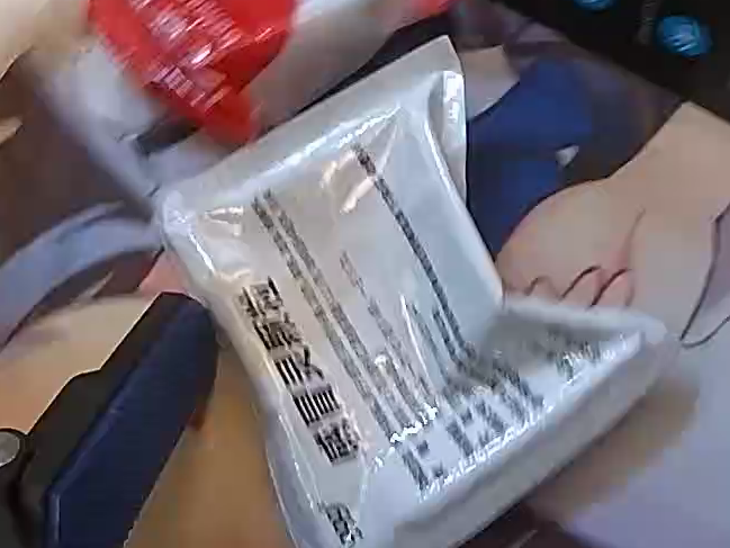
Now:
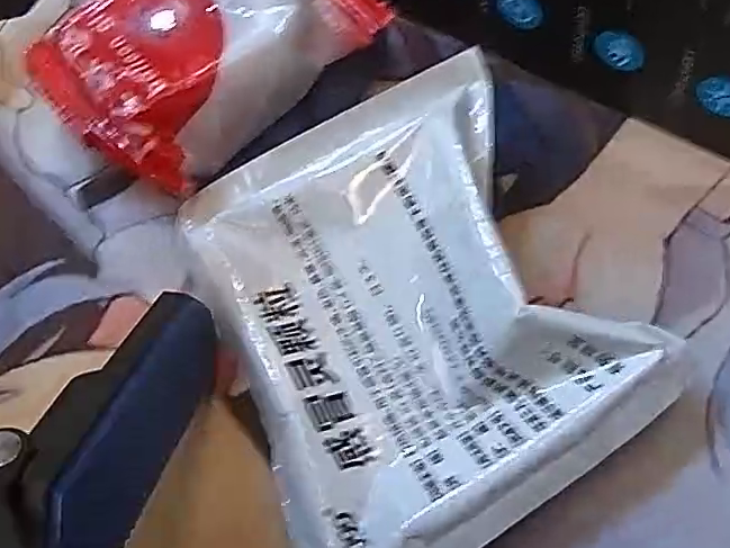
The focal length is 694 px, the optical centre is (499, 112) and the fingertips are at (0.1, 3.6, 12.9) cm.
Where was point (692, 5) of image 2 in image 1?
out of view
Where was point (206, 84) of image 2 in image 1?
[277, 40]
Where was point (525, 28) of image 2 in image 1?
[594, 8]
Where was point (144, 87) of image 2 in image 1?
[215, 39]
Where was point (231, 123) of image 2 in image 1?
[299, 79]
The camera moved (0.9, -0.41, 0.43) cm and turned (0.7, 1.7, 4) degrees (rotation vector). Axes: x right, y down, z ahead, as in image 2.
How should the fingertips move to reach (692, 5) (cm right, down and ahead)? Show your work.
In image 1: out of view, so can't triangulate
Depth by eye ≈ 12.0 cm
Right of the camera = (x - centre x) * depth / focal length = (692 - 499) * 12.0 / 694 = 3.3 cm
Down from the camera = (y - centre y) * depth / focal length = (5 - 112) * 12.0 / 694 = -1.9 cm
Offset = (right, down, depth) - fingertips = (3.3, -1.9, 12.0) - (0.1, 3.6, 12.9) = (3.2, -5.5, -0.9) cm
Between the fingers? no
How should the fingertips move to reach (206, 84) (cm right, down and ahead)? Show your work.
In image 1: (277, 40)
Lens distortion: too large to triangulate
Depth by eye ≈ 13.2 cm
Right of the camera ≈ -6.0 cm
Down from the camera ≈ -0.6 cm
Offset = (right, down, depth) - fingertips = (-6.0, -0.6, 13.2) - (0.1, 3.6, 12.9) = (-6.1, -4.2, 0.3) cm
Between the fingers? no
